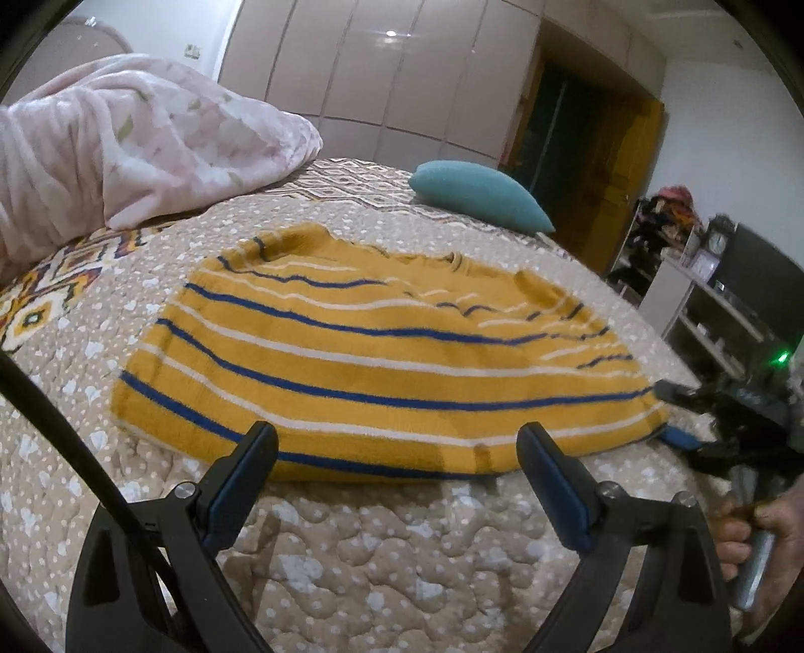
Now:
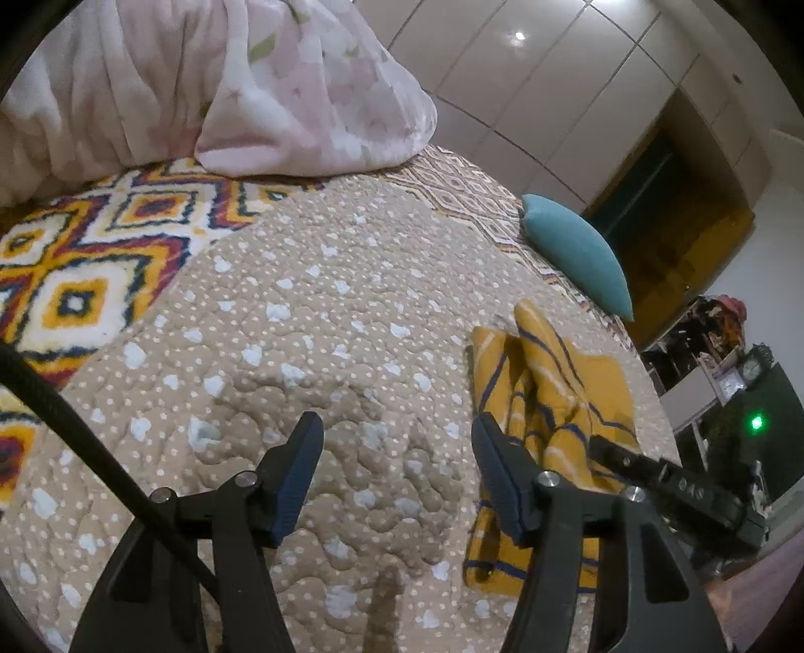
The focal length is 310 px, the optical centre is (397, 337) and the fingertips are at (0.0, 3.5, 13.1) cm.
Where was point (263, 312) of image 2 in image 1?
[140, 285]
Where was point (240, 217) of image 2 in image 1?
[137, 247]
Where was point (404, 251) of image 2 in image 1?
[264, 230]
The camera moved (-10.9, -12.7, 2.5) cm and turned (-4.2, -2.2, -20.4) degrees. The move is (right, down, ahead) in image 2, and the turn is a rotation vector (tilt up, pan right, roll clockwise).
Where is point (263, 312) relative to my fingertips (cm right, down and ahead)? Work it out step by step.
Same point in image 1: (140, 285)
Lens distortion: too large to triangulate
Estimated depth ≈ 18.7 cm
Right of the camera ≈ -8.7 cm
Down from the camera ≈ -1.6 cm
Offset = (right, down, depth) − fingertips = (-8.7, -1.6, 18.7) − (0.0, 3.5, 13.1) = (-8.7, -5.1, 5.6) cm
Would the fingertips close on that exact spot? no
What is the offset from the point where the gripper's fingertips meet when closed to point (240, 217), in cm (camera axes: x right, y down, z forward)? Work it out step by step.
Same point in image 1: (137, 247)
Lens distortion: too large to triangulate
Estimated depth ≈ 24.8 cm
Right of the camera ≈ -14.7 cm
Down from the camera ≈ -11.2 cm
Offset = (right, down, depth) − fingertips = (-14.7, -11.2, 24.8) − (0.0, 3.5, 13.1) = (-14.7, -14.7, 11.7) cm
Would the fingertips close on that exact spot? no
